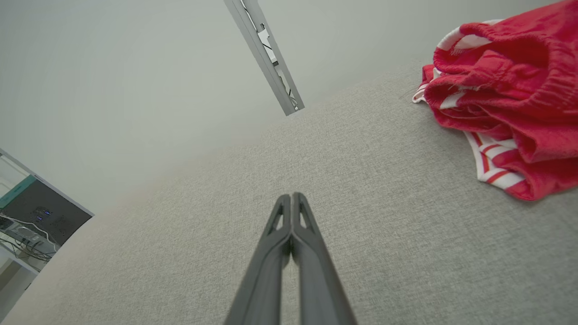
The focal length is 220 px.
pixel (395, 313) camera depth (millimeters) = 122
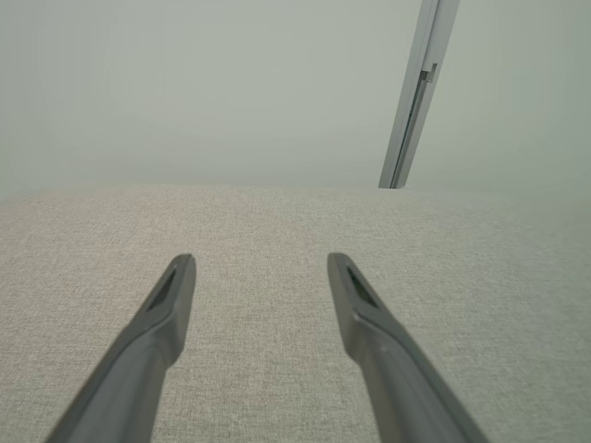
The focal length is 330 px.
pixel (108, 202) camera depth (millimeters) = 375
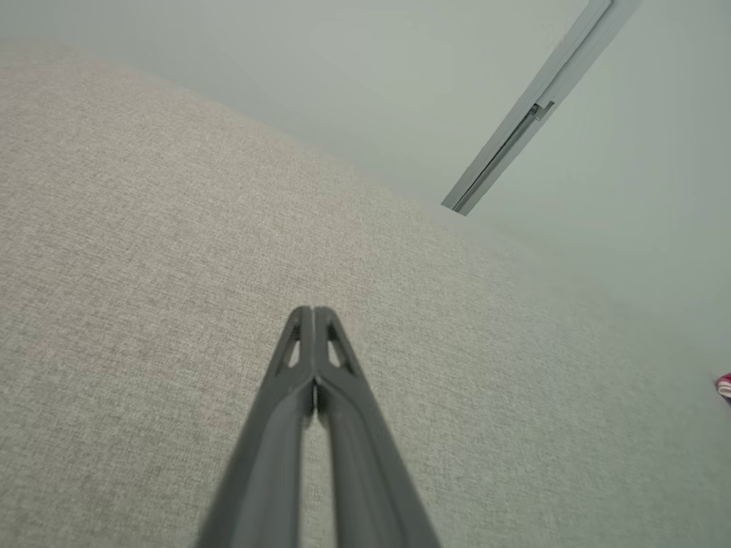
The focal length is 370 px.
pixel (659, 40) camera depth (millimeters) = 589
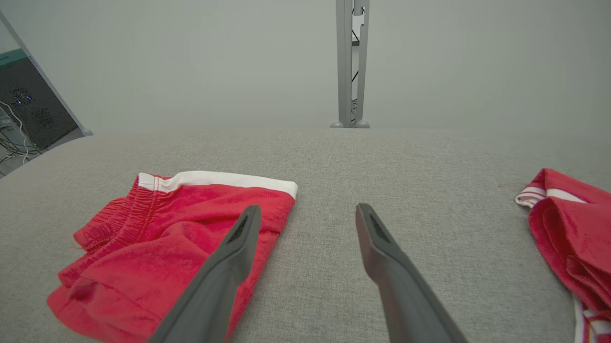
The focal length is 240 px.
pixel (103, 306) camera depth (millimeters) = 138
